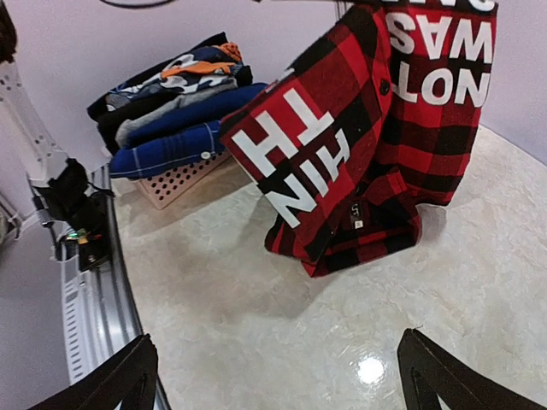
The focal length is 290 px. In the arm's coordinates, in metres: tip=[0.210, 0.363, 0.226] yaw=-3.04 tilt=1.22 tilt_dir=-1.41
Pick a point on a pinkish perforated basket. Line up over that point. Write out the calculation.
Pinkish perforated basket: pixel (162, 188)
Going straight down, the gripper lands at: (317, 403)
Error right in the picture ≈ -0.220 m
Error up in the picture ≈ 0.318 m
Picture right, in the arm's axes = (cos(yaw), sin(yaw)) = (cos(-3.04), sin(-3.04)) = (-0.995, -0.101)
Picture up, in the arm's axes = (-sin(yaw), cos(yaw)) = (0.101, -0.995)
Move = error right × picture right + error up × picture up = -0.220 × (-0.995, -0.101) + 0.318 × (0.101, -0.995) = (0.251, -0.294) m
Target = tip + move = (0.210, 0.363) + (0.251, -0.294) = (0.461, 0.069) m
Distance to move = √(0.251² + (-0.294)²) = 0.387 m
Lined up before the move (within 0.02 m)? 0.387 ≥ 0.02, so no
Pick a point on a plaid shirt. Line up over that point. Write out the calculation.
Plaid shirt: pixel (369, 128)
Going straight down, the gripper lands at: (317, 403)
Error right in the picture ≈ 0.075 m
Error up in the picture ≈ 0.172 m
Picture right, in the arm's axes = (cos(yaw), sin(yaw)) = (cos(-3.04), sin(-3.04)) = (-0.995, -0.101)
Picture up, in the arm's axes = (-sin(yaw), cos(yaw)) = (0.101, -0.995)
Move = error right × picture right + error up × picture up = 0.075 × (-0.995, -0.101) + 0.172 × (0.101, -0.995) = (-0.057, -0.179) m
Target = tip + move = (0.210, 0.363) + (-0.057, -0.179) = (0.153, 0.184) m
Distance to move = √((-0.057)² + (-0.179)²) = 0.188 m
Lined up before the move (within 0.02 m)? 0.188 ≥ 0.02, so no
